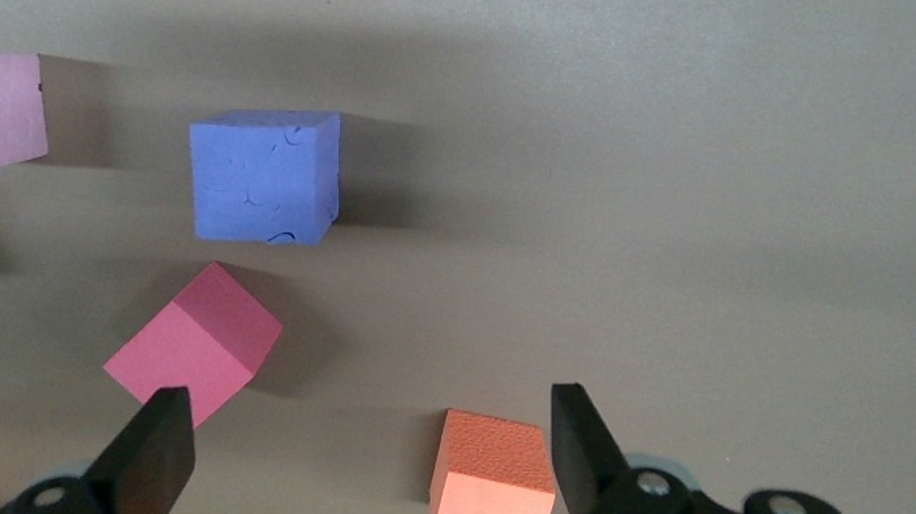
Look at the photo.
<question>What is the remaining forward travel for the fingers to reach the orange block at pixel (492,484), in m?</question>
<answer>0.15 meters</answer>
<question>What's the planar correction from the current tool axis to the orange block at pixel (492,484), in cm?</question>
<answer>right 6 centimeters, down 13 centimeters</answer>
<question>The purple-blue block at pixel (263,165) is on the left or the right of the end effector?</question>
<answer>left</answer>
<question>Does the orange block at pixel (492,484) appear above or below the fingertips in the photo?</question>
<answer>below</answer>
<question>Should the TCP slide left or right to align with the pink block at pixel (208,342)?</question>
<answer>left</answer>
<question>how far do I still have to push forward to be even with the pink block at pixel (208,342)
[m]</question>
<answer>0.15 meters</answer>
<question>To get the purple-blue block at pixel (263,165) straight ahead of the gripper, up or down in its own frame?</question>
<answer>up</answer>
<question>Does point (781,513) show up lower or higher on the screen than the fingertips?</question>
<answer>lower</answer>
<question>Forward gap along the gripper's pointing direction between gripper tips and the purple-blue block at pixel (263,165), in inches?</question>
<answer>5 inches</answer>
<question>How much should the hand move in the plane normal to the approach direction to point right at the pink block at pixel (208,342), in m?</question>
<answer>left 0.09 meters, down 0.05 meters</answer>
